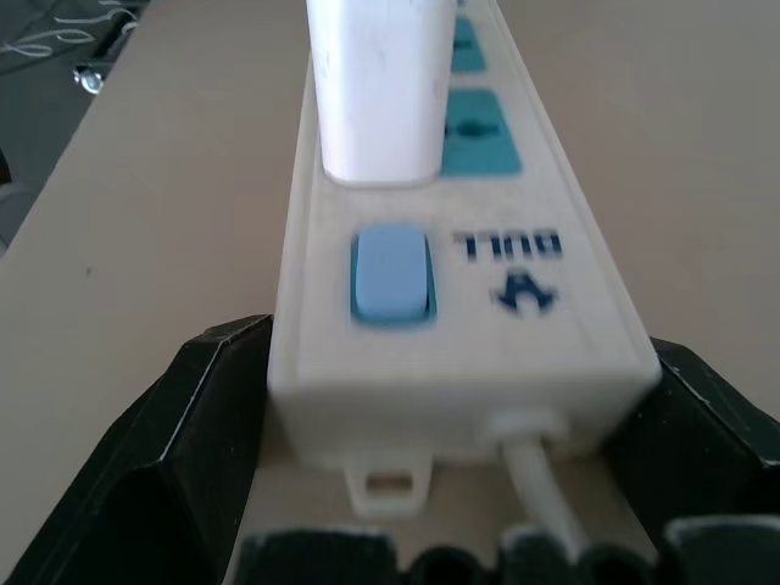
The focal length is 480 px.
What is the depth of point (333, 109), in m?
0.084
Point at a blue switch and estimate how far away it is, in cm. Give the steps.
Position in the image: (393, 274)
Endpoints: (350, 274), (432, 274)
Span in pixels = 432 - 350 = 82 px
Physical span ≈ 1.4 cm
Depth = focal length · physical span / span in pixels = 480 · 1.4 / 82 = 8.2 cm
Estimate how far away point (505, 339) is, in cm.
7.5
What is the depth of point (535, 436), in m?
0.078
